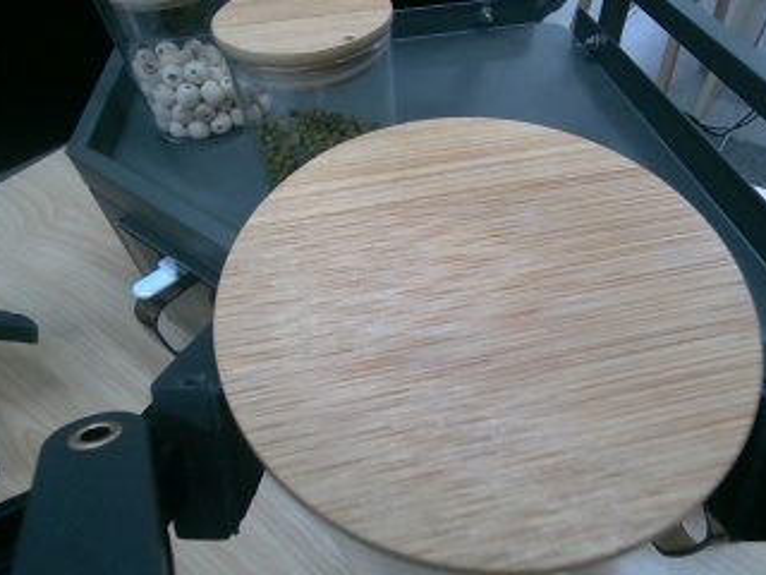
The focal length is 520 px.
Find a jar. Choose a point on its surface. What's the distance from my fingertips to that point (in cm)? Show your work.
Where the fingertips would meet: pixel (459, 327), depth ≈ 11.2 cm
Jar: pixel (305, 46), depth ≈ 17.0 cm
Forward = object depth − fingertip depth = 17.0 − 11.2 = 5.8 cm
Right of the fingertips ≈ -4.6 cm
Down from the fingertips ≈ -8.8 cm
Straight-line distance = √(forward² + right² + down²) = √(5.8² + (-4.6)² + (-8.8)²) = 11.5 cm
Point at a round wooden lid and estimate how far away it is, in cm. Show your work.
Position in the image: (271, 32)
Edges: (214, 33), (384, 33)
Size in the image = 384 − 214 = 170 px
Physical size ≈ 5.9 cm
Depth = focal length × physical size / size in the image = 520 × 5.9 / 170 = 18.0 cm
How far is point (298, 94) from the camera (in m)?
0.18
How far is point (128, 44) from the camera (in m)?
0.24
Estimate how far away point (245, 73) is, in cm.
17.8
